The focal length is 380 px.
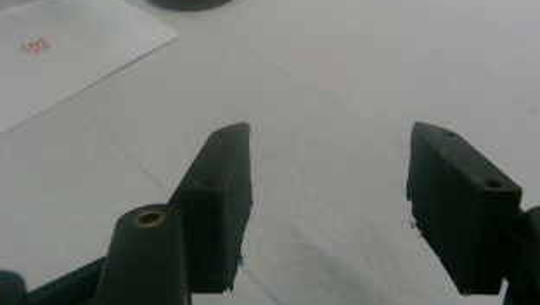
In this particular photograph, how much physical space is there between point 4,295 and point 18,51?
0.22 metres

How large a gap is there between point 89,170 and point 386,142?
0.14 m

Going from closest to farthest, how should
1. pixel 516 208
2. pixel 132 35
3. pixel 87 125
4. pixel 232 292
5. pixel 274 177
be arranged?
pixel 516 208 < pixel 232 292 < pixel 274 177 < pixel 87 125 < pixel 132 35

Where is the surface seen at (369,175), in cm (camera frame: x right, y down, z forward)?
(4.4, 1.0, 16.4)

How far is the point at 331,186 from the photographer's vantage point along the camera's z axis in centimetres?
16.1

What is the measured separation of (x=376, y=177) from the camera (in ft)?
0.54

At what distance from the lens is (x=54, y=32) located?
237 mm

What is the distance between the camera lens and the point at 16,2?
0.26 m

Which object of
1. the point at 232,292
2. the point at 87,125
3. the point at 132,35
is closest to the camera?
the point at 232,292

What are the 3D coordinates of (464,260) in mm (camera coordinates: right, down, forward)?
(38, 21, 73)

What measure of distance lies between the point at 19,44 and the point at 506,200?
0.859 feet

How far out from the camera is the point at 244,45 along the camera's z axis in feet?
0.74

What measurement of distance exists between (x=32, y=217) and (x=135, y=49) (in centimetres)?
11.2

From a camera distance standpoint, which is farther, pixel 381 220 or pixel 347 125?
pixel 347 125

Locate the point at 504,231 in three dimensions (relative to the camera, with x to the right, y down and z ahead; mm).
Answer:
(43, 15, 67)

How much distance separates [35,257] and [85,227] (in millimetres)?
18

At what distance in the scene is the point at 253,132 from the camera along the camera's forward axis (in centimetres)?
18.2

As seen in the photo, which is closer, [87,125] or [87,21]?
[87,125]

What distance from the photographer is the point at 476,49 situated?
8.79 inches

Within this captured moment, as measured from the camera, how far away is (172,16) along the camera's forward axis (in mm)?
249

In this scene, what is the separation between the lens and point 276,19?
246 millimetres

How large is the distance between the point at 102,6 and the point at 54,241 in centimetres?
17.5

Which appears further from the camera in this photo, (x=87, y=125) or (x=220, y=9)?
(x=220, y=9)
